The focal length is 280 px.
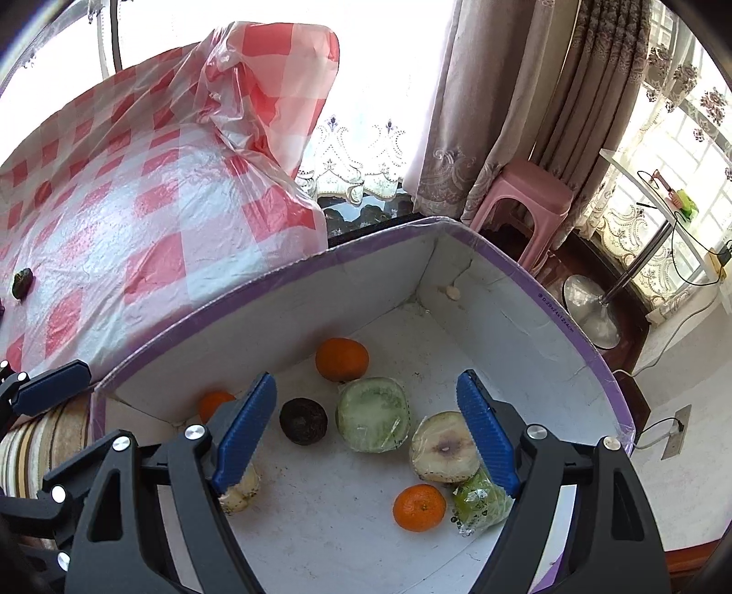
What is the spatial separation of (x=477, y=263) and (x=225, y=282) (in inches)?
7.47

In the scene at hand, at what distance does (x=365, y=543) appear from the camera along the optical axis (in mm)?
165

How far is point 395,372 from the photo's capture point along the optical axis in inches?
10.13

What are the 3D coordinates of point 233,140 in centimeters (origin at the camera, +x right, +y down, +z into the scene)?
(-14.7, -17.8, 24.5)

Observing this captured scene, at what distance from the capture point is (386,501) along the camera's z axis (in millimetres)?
189

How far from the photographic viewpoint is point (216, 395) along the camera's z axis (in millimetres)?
195

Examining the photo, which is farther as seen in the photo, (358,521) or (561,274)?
(561,274)

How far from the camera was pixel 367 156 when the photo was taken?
957 mm

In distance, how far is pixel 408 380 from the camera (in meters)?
0.25

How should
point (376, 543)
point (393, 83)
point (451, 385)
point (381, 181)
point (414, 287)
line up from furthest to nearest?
1. point (381, 181)
2. point (393, 83)
3. point (414, 287)
4. point (451, 385)
5. point (376, 543)

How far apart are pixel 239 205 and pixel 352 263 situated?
110 millimetres

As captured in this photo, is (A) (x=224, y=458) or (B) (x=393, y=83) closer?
(A) (x=224, y=458)

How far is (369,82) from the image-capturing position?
0.71 meters

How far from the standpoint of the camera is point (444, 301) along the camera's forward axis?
0.27 meters

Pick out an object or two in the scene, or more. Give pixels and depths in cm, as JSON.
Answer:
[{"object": "pink stool", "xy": [520, 191], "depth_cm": 79.1}, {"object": "bagged green fruit", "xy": [479, 503], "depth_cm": 16.3}, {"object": "white box", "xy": [298, 310], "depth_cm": 20.2}, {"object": "lamp stand", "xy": [590, 310], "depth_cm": 104.2}, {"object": "dark round fruit", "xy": [303, 421], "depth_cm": 20.1}]

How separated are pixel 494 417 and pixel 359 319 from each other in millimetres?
195

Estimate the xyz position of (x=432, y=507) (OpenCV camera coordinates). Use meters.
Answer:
(0.047, 0.151, 0.163)

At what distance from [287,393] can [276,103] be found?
0.32m
